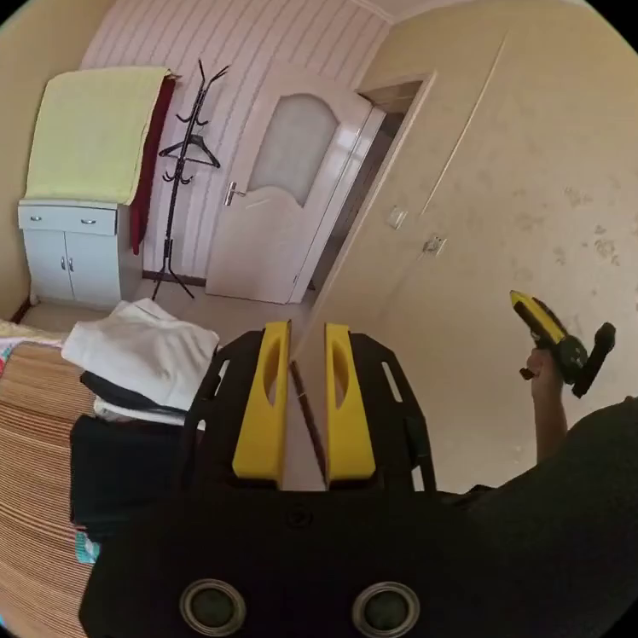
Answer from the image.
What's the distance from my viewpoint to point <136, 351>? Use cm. Somewhere near 50.8 cm.
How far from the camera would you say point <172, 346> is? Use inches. About 23.2 in from the camera.
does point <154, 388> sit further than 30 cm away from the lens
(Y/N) Y
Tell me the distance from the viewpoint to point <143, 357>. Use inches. 20.1 in or so.
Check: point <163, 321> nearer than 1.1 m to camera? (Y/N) Y
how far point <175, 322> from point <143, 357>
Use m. Roughly 0.160 m.
